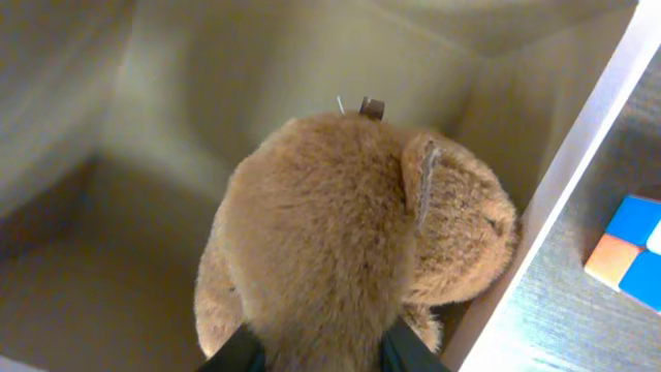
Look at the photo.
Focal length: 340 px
Suppose the frame gets spun around a half turn. Would the multicoloured cube at (623,265) then be to the right or left of the fuzzy brown plush animal? -> Left
Seen from the reverse side of a transparent slide of this photo, which side of the multicoloured cube at (623,265) is the fuzzy brown plush animal on: left or right? -> Right
If a point cloud filter discards everything beyond a cutoff distance, which of the multicoloured cube at (623,265) or the fuzzy brown plush animal could survive while the other is cut? -> The fuzzy brown plush animal
